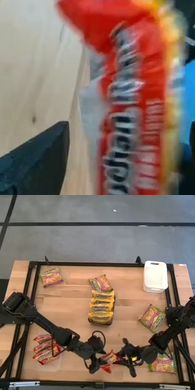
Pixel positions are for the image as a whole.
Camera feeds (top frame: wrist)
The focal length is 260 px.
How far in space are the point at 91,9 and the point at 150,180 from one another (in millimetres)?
67

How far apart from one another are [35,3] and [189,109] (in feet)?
4.980

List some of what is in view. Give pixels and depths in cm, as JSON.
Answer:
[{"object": "packet", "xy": [131, 100], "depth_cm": 9.7}]

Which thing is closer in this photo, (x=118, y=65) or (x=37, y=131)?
(x=118, y=65)

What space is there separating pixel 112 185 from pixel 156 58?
55 millimetres

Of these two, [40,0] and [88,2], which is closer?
[88,2]

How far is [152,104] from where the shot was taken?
9.2 centimetres

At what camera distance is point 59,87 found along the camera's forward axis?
0.795 feet

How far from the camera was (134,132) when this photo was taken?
9.8cm

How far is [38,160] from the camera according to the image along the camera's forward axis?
0.073 meters

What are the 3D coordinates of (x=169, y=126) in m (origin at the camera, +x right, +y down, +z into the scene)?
(0.026, 0.010, 0.092)

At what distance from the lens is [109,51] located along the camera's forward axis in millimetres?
98

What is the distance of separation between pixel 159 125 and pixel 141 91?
14 mm

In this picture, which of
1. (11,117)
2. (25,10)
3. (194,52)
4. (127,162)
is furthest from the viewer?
(194,52)

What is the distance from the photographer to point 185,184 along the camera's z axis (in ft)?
0.862

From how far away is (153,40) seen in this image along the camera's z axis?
8.7cm

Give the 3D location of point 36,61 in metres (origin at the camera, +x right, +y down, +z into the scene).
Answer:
(-0.057, -0.034, 0.241)

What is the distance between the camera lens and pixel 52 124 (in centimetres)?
22.5
